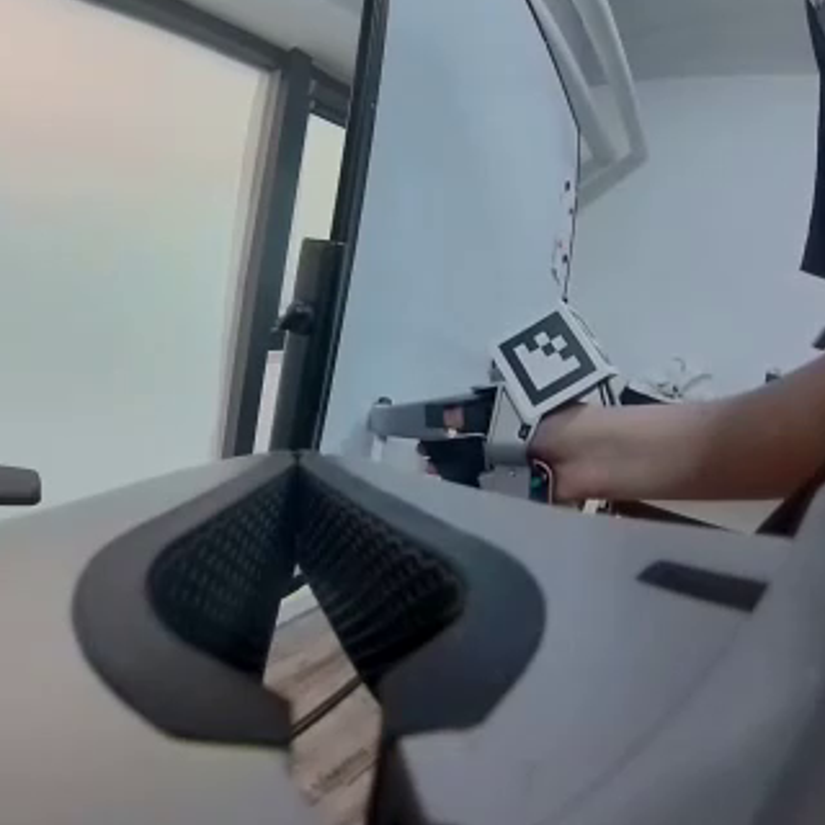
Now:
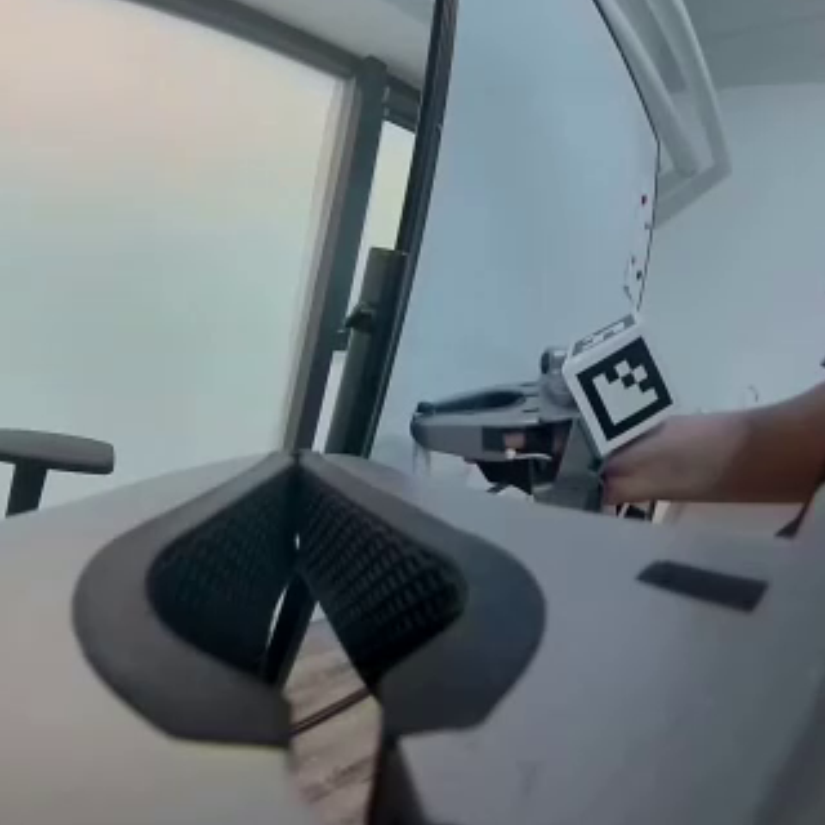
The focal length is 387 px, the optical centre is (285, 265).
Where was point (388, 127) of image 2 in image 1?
[313, 121]
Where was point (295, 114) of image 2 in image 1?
[219, 107]
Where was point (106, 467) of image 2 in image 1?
[33, 497]
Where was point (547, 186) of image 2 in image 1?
[479, 175]
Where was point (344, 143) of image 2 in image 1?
[269, 137]
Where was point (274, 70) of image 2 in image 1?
[197, 64]
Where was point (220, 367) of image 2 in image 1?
[151, 375]
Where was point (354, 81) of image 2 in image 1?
[279, 73]
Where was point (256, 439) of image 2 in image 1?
[194, 449]
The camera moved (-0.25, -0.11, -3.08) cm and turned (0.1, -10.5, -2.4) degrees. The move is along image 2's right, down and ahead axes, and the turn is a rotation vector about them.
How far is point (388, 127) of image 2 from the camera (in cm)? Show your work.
Match in image 1: (313, 121)
Lens distortion: small
Without the rotation = (313, 121) rotated by (-0.1, 10.5, 2.4) degrees = (392, 120)
Shift in y = 120 − 127 = -7 px, too small to triangulate
Depth by eye ≈ 126.4 cm
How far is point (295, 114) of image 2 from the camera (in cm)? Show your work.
Match in image 1: (219, 107)
Lens distortion: small
Without the rotation = (219, 107) rotated by (-0.1, 10.5, 2.4) degrees = (297, 109)
Shift in y = 109 − 114 = -5 px, too small to triangulate
Depth by eye ≈ 116.3 cm
